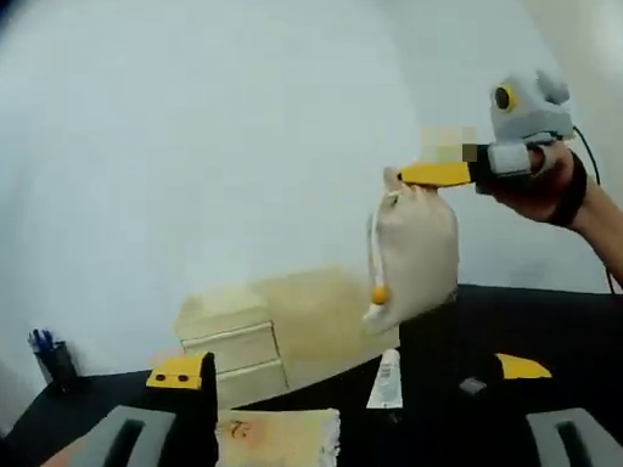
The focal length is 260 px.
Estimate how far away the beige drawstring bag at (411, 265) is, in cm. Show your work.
Actual span ≈ 8.9 cm
Edges: (409, 317), (416, 186)
Span in the image = √((416 - 409)² + (317 - 186)²) = 131 px
Depth = focal length × actual span / span in the image = 260 × 8.9 / 131 = 17.7 cm
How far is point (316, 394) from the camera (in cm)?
32.1
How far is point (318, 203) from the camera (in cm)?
59.8
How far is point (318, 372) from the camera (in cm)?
35.6
